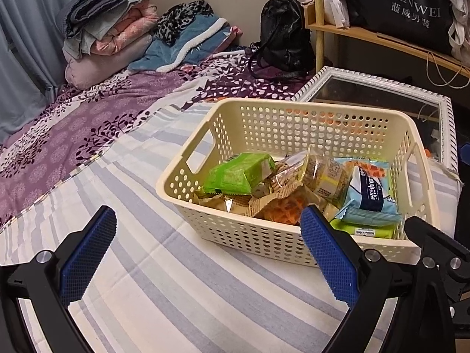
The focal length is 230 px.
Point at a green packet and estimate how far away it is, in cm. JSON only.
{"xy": [240, 174], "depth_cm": 24.3}
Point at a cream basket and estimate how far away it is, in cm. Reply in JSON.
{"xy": [240, 125], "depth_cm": 36.0}
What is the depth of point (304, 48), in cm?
75.3
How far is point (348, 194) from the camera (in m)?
0.202
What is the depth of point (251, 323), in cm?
18.5
